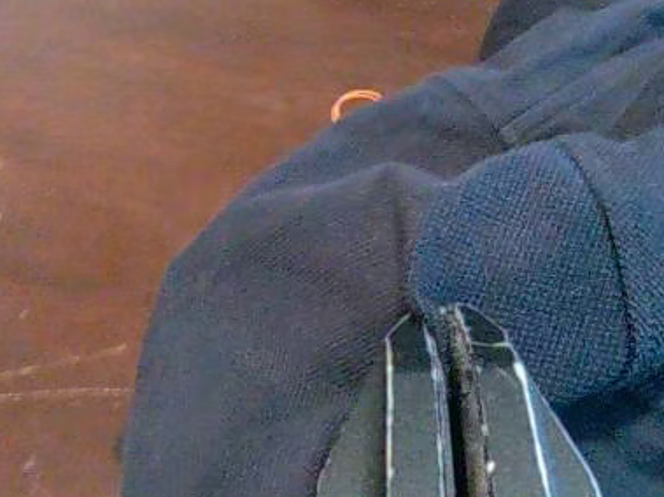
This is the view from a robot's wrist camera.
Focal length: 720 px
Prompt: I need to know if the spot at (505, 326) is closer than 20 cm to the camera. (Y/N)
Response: Y

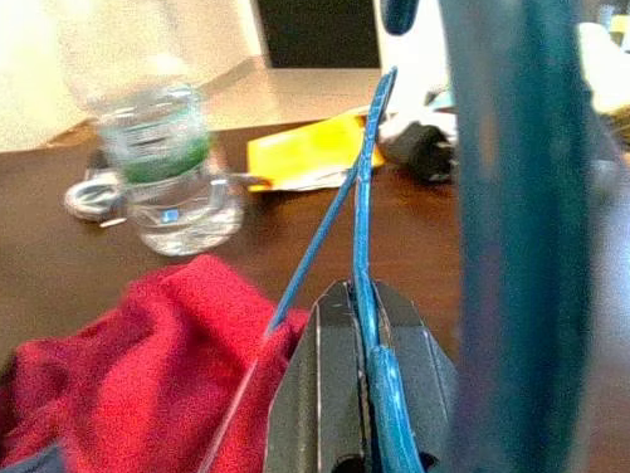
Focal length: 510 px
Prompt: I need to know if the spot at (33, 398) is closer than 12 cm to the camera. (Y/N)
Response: N

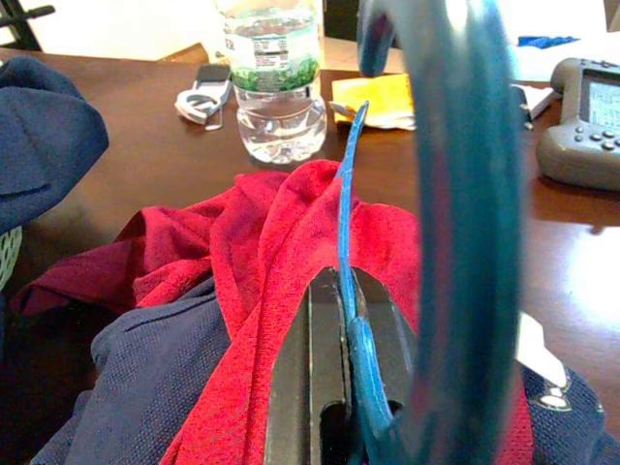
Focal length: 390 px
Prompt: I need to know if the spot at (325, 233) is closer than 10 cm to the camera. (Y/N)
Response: N

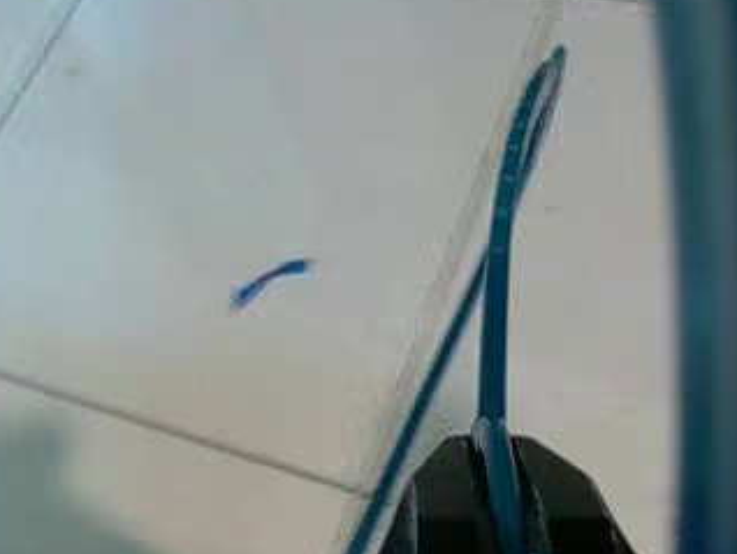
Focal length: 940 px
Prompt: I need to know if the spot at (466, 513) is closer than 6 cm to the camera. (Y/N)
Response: N

